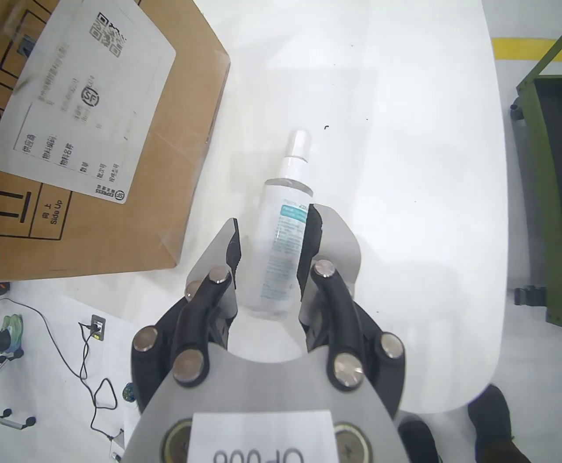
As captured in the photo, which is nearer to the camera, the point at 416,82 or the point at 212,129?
the point at 416,82

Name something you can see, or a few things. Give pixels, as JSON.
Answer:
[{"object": "clear spray bottle", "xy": [287, 194]}]

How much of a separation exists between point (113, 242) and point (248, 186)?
11.3 centimetres

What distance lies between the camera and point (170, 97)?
0.525 feet

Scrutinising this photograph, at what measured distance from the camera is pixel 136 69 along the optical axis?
0.129 metres

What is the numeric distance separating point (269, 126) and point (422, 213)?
0.487 feet

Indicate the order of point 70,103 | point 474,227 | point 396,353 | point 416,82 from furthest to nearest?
1. point 416,82
2. point 474,227
3. point 70,103
4. point 396,353

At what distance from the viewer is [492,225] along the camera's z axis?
0.130m

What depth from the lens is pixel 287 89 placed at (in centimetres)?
19.7

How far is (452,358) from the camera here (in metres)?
0.129

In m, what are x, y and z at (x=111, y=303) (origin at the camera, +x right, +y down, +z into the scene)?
(-0.190, 0.094, 0.240)

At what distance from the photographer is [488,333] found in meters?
0.124

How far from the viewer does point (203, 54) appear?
0.595 feet

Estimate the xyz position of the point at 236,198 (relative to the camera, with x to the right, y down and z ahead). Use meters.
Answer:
(-0.035, -0.023, 0.200)

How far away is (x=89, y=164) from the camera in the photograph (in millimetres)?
117

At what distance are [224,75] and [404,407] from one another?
0.330 m

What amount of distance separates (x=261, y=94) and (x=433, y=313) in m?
0.235

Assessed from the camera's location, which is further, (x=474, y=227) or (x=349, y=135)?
(x=349, y=135)
